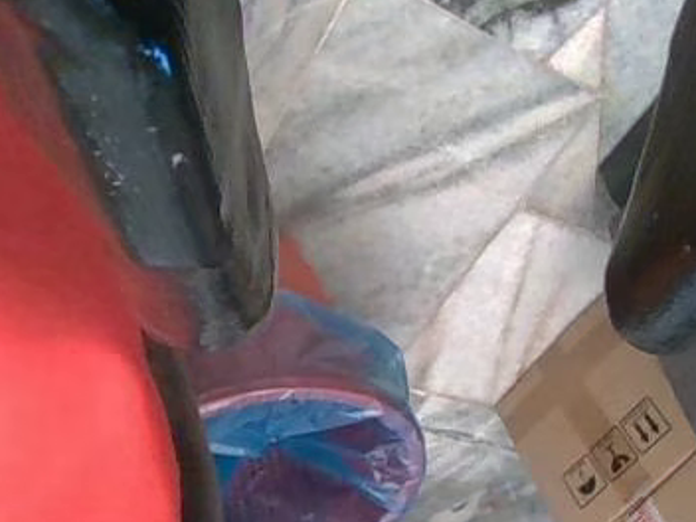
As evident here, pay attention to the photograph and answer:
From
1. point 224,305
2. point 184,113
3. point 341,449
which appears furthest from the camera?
point 341,449

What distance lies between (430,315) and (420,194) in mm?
177

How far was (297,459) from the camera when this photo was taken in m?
0.72

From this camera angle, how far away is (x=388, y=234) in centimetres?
82.9

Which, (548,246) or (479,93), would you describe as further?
(548,246)

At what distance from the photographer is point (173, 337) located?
0.295ft

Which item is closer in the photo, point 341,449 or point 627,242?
point 627,242

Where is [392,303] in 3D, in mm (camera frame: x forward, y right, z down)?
(893, 52, 51)

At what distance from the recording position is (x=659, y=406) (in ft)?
2.83

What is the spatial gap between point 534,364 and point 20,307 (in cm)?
91.1

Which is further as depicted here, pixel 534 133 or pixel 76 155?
pixel 534 133

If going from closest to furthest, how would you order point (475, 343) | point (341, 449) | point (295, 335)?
point (295, 335) → point (341, 449) → point (475, 343)

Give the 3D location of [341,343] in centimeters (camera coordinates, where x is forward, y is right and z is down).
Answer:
(60.0, -0.5, 6.5)

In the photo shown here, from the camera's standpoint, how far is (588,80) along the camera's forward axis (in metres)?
0.77

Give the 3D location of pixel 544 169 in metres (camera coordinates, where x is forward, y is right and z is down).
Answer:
(0.824, 0.208, -0.095)

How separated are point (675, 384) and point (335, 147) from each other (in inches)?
14.85

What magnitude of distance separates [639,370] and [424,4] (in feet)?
1.63

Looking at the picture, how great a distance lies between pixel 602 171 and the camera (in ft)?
2.73

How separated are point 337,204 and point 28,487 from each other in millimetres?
618

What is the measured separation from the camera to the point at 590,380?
0.95m

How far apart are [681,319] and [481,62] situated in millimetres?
674

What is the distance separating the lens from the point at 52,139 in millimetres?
60

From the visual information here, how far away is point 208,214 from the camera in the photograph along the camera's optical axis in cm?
6.6
